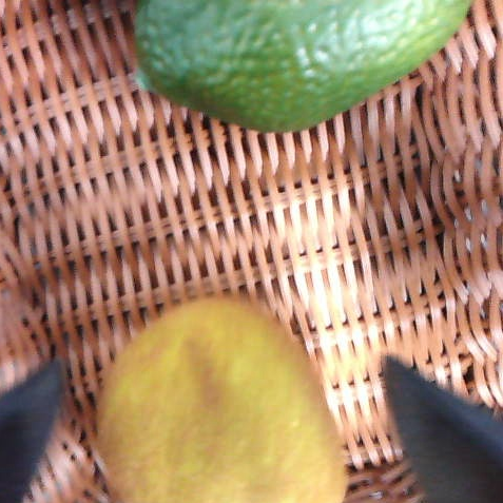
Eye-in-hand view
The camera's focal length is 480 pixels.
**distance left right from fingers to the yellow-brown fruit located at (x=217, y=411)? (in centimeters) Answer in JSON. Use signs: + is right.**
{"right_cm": -0.3}

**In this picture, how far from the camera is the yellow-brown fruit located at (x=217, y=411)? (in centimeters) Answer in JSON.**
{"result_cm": 10.7}

